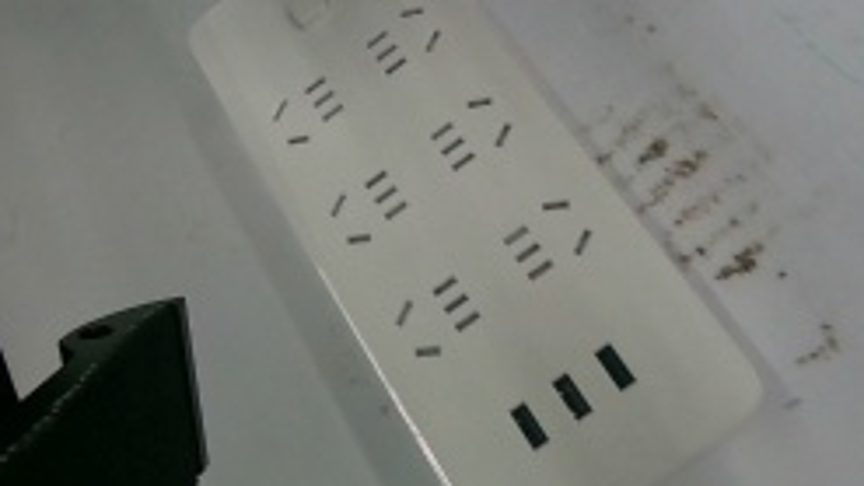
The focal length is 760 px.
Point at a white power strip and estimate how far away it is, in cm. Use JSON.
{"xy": [564, 372], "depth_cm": 20.6}
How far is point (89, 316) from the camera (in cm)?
28.6
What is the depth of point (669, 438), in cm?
19.5
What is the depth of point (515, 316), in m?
0.214
